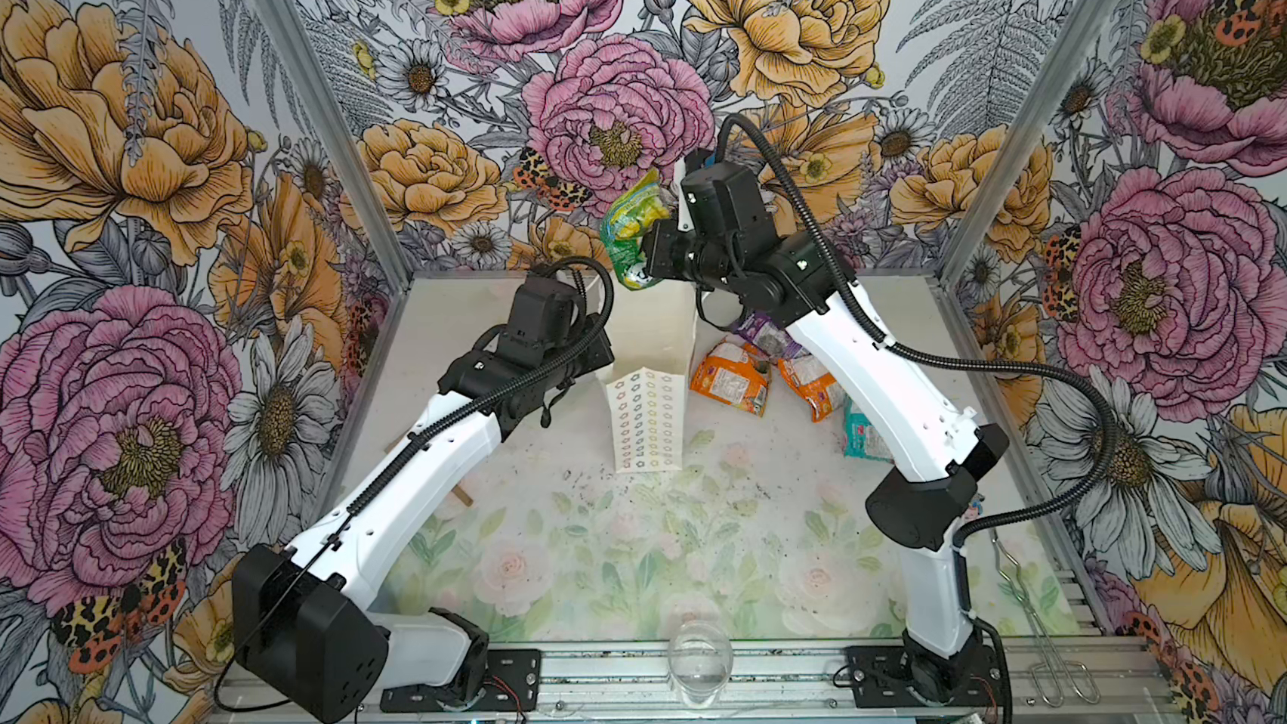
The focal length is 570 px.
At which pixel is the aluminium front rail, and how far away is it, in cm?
(1041, 674), 77.2 cm
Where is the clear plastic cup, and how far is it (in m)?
(701, 655), 0.786 m
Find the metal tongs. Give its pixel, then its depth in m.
(1046, 678), 0.764 m
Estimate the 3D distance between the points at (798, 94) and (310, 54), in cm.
78.9
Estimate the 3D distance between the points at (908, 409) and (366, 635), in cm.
46.3
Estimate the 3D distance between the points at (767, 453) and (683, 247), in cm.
49.2
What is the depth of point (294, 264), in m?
0.91
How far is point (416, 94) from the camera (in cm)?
96.6
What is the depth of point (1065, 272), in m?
0.94
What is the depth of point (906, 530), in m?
0.54
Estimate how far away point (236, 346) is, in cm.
78.2
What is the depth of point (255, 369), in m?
0.82
